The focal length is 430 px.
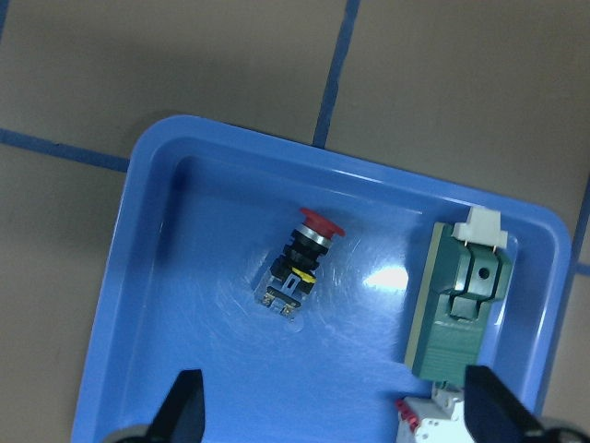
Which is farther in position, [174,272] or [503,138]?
[503,138]

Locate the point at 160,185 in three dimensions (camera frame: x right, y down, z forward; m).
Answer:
(-0.095, -0.025, 0.291)

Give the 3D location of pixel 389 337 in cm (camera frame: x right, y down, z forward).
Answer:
(6.7, 8.8, 33.2)

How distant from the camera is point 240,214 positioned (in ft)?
1.016

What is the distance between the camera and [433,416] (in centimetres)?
30.3

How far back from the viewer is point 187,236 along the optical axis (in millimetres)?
306

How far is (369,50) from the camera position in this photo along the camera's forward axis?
1.057 feet

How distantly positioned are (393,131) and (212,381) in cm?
23.1

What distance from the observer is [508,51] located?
0.336m

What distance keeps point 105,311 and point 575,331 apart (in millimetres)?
373

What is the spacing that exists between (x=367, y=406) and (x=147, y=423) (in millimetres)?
167

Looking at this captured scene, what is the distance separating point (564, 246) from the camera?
31.7cm

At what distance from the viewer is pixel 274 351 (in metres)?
0.321

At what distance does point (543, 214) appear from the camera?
0.317 meters

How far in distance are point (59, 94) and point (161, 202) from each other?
106 mm

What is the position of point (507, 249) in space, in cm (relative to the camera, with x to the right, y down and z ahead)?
(16.0, 2.1, 33.6)

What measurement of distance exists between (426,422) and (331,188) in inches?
6.95

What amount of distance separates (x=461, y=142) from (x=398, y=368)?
0.603 feet

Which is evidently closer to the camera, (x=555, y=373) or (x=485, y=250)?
(x=485, y=250)

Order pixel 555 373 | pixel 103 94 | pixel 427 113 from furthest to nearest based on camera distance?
pixel 555 373, pixel 427 113, pixel 103 94

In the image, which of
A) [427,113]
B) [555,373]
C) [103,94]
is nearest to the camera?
[103,94]

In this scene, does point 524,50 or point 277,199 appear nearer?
point 277,199

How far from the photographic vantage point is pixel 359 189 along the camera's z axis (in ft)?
1.023
